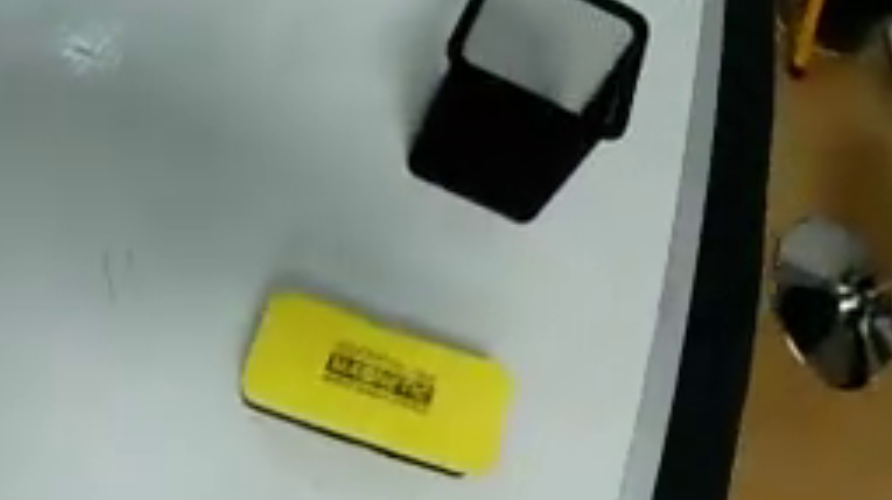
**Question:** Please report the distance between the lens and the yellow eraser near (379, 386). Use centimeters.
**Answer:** 29.9 cm

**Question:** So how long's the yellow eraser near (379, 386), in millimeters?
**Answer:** 111 mm

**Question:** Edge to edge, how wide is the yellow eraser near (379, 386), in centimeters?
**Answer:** 5.0 cm

